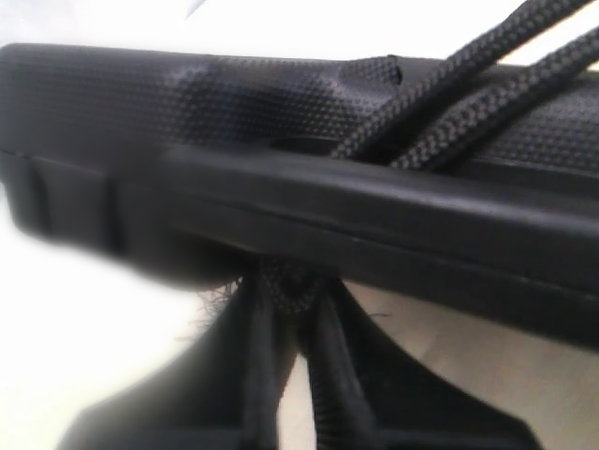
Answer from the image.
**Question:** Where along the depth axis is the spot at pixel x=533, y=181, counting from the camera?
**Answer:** ~0.079 metres

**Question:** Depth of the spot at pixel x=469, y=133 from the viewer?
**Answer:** ~0.081 metres

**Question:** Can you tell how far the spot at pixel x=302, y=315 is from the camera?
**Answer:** ~0.105 metres

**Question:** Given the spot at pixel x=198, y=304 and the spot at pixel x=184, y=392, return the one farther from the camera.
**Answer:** the spot at pixel x=198, y=304

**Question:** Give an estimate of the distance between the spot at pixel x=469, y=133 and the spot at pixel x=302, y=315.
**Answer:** ~0.053 metres

